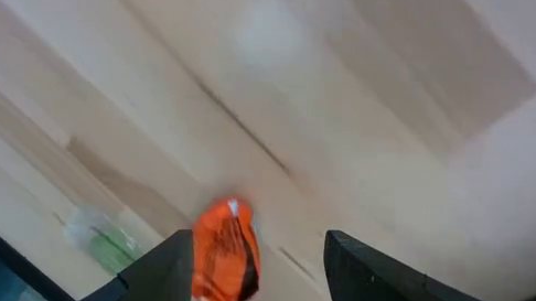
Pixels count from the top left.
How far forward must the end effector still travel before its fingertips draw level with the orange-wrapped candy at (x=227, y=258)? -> about 67 millimetres
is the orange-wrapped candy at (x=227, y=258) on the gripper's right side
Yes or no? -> no
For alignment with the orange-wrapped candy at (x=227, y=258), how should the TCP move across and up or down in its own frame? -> left: 14 millimetres, down: 43 millimetres
